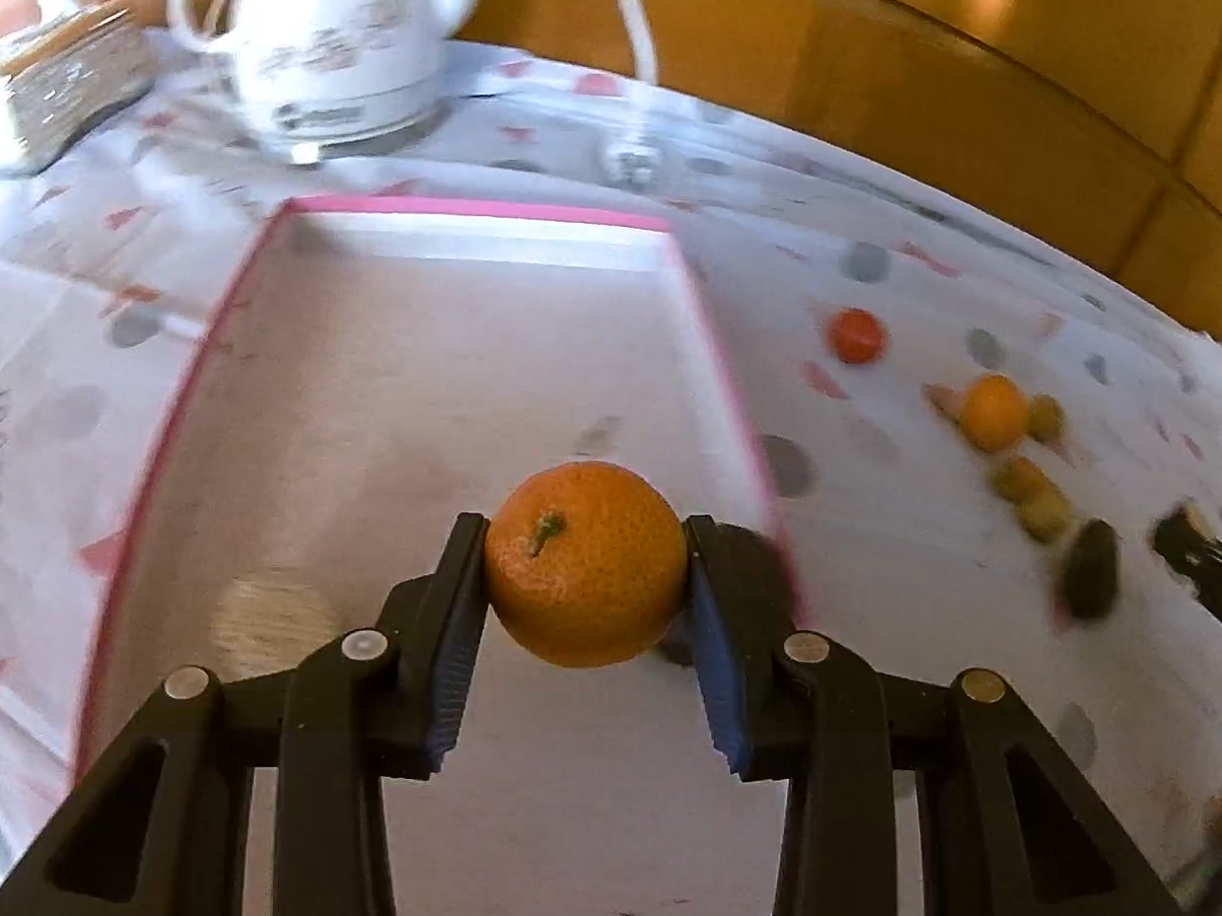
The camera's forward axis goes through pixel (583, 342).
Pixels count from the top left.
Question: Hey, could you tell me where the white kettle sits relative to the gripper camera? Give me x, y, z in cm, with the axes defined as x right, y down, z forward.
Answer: -13.5, -20.4, 28.1

